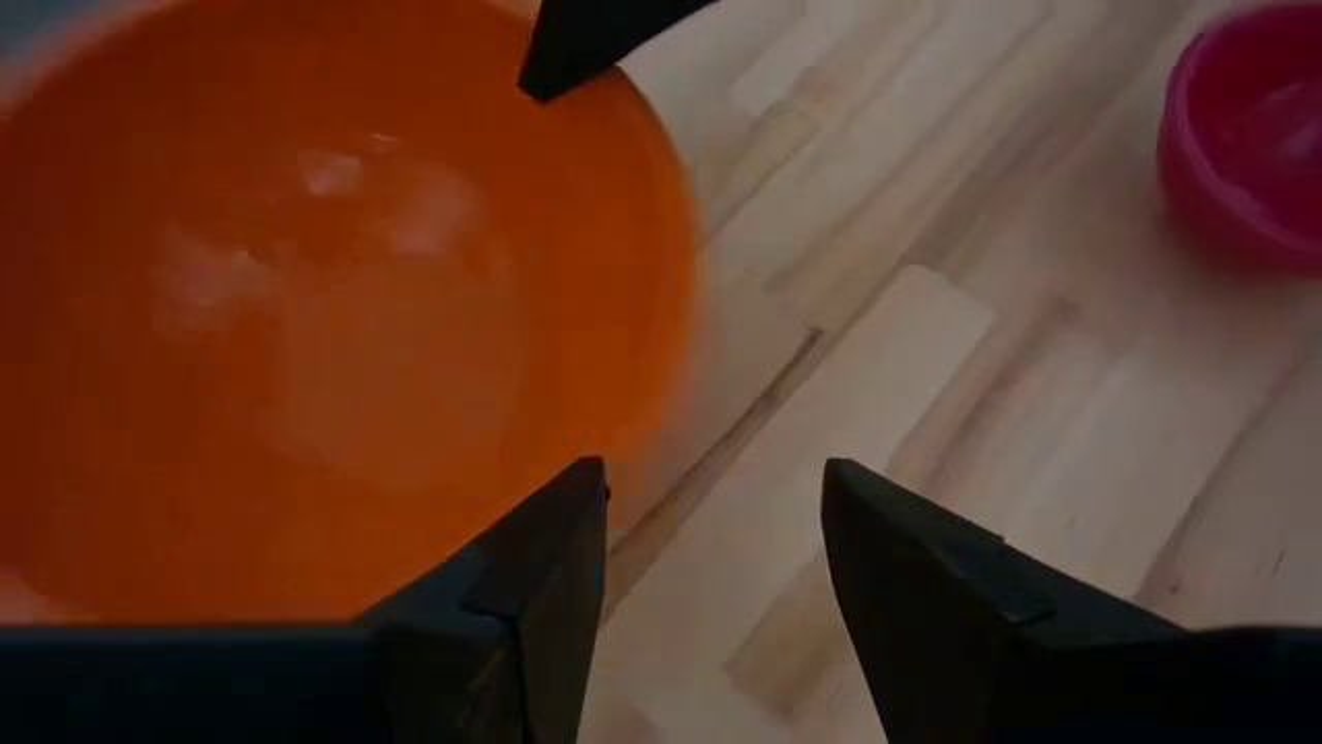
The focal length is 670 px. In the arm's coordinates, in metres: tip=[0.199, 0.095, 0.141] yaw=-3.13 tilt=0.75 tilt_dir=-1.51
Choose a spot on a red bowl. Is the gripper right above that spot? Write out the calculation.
Red bowl: pixel (1242, 127)
Where the gripper would land: (716, 587)
Offset right in the image ≈ 0.218 m
Offset up in the image ≈ 0.172 m
Image right, in the arm's axes = (cos(yaw), sin(yaw)) = (cos(-3.13), sin(-3.13)) = (-1.000, -0.012)
Image up, in the arm's axes = (-sin(yaw), cos(yaw)) = (0.012, -1.000)
Move = offset right × image right + offset up × image up = 0.218 × (-1.000, -0.012) + 0.172 × (0.012, -1.000) = (-0.216, -0.175) m
Goal = tip + move = (0.199, 0.095) + (-0.216, -0.175) = (-0.017, -0.080) m
Length of the move = √((-0.216)² + (-0.175)²) = 0.278 m
Lined up (within 0.02 m)? 0.278 ≥ 0.02, so no
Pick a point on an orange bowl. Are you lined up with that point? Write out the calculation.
Orange bowl: pixel (345, 275)
Where the gripper would land: (716, 587)
Offset right in the image ≈ -0.136 m
Offset up in the image ≈ 0.108 m
Image right, in the arm's axes = (cos(yaw), sin(yaw)) = (cos(-3.13), sin(-3.13)) = (-1.000, -0.012)
Image up, in the arm's axes = (-sin(yaw), cos(yaw)) = (0.012, -1.000)
Move = offset right × image right + offset up × image up = -0.136 × (-1.000, -0.012) + 0.108 × (0.012, -1.000) = (0.137, -0.106) m
Goal = tip + move = (0.199, 0.095) + (0.137, -0.106) = (0.336, -0.011) m
Length of the move = √(0.137² + (-0.106)²) = 0.173 m
Lined up (within 0.02 m)? 0.173 ≥ 0.02, so no
